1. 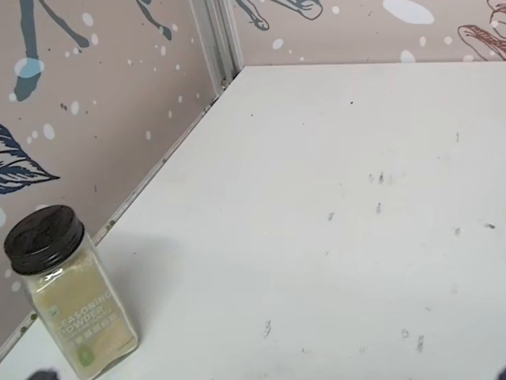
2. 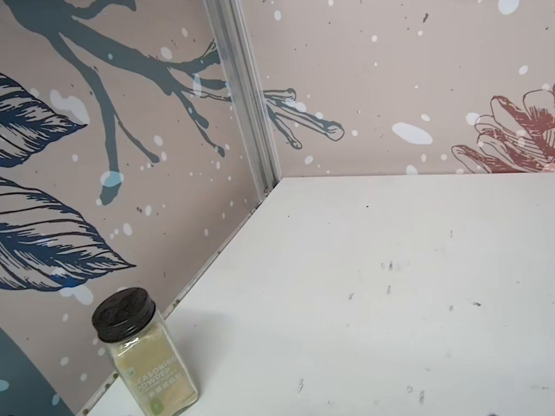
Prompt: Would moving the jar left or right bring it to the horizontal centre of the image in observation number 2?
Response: right

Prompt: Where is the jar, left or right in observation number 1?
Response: left

